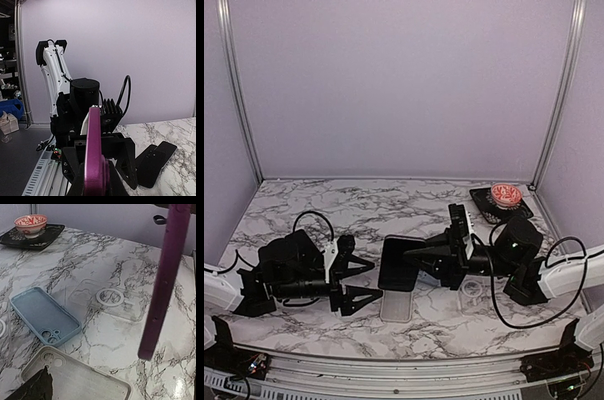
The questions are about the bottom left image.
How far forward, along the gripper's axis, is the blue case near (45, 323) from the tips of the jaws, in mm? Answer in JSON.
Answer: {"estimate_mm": 193}
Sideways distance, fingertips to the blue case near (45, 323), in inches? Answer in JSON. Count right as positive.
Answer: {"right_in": -5.3}
